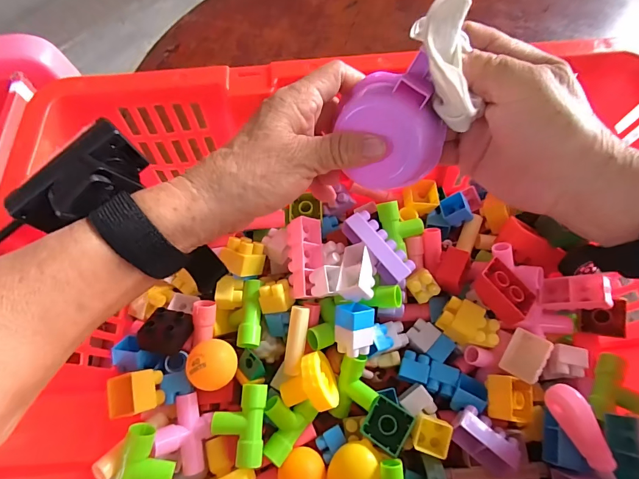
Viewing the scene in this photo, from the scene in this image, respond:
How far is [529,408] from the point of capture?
28.6 centimetres

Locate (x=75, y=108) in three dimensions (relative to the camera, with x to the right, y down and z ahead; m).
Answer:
(-0.184, -0.099, 0.282)

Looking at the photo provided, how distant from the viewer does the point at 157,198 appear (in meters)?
0.186

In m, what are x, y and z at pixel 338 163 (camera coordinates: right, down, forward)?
(0.011, -0.046, 0.221)

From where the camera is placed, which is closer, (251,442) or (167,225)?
(167,225)

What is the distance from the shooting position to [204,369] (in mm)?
280

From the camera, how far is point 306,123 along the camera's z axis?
21.9cm

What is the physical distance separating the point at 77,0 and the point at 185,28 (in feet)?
4.193

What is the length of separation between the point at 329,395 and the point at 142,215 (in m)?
0.192

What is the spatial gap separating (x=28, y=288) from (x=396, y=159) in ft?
0.659

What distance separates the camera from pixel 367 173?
0.238 m

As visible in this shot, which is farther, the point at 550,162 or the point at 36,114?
the point at 36,114

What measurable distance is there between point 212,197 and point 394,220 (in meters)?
0.190

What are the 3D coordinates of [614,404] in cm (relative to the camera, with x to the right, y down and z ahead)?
(21.4, 11.9, 26.4)

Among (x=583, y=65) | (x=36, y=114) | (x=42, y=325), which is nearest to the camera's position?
(x=42, y=325)

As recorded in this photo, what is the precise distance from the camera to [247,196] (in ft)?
0.654

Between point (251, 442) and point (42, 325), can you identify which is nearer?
point (42, 325)

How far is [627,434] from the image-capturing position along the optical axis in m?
0.252

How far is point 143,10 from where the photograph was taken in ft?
4.456

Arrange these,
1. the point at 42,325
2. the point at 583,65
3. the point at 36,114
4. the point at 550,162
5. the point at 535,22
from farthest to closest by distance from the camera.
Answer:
the point at 535,22 → the point at 583,65 → the point at 36,114 → the point at 550,162 → the point at 42,325

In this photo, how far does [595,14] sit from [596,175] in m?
0.511

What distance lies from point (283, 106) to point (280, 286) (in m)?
0.156

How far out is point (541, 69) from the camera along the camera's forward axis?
188 millimetres
